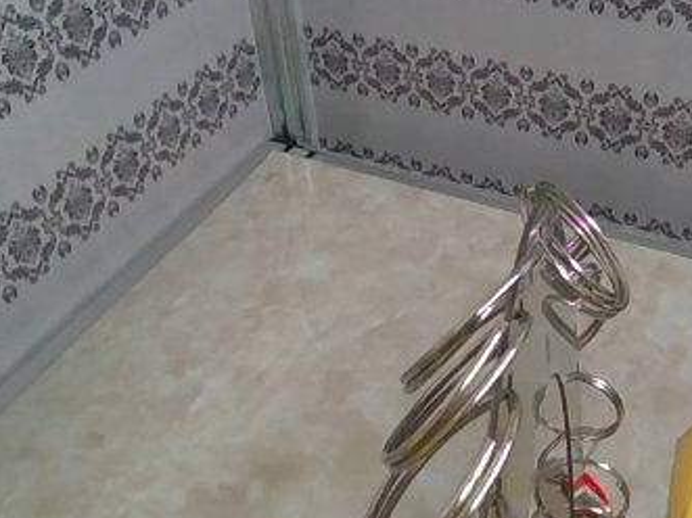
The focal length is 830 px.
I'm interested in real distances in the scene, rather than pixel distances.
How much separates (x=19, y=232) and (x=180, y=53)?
8.83 inches

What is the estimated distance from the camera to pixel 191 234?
788 millimetres

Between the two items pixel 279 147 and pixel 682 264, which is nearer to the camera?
pixel 682 264

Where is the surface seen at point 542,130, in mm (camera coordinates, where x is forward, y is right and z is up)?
(792, 192, 126)

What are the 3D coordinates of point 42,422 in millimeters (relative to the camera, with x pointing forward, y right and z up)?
(633, -221, -122)

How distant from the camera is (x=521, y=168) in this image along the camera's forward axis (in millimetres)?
832

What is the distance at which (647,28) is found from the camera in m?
0.68

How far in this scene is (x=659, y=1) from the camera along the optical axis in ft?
2.16

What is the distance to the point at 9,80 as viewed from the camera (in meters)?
0.64

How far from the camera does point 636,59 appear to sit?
698 millimetres

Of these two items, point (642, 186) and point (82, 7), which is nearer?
point (82, 7)

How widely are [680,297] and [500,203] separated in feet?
0.69

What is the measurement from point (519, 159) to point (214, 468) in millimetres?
438

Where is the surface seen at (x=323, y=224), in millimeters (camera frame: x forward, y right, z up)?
(781, -19, 32)

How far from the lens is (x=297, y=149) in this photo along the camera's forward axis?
93.2 cm

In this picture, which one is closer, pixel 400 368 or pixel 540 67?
pixel 400 368

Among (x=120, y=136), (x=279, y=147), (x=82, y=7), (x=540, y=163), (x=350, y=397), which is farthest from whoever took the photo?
(x=279, y=147)

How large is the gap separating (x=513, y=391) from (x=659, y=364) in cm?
57.2

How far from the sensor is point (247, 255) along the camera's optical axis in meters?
0.76

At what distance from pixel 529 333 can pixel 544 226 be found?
3.0 centimetres

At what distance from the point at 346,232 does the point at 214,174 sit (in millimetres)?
176

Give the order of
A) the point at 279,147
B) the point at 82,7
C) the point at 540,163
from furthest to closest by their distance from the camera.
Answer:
1. the point at 279,147
2. the point at 540,163
3. the point at 82,7

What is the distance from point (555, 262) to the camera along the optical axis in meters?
0.11
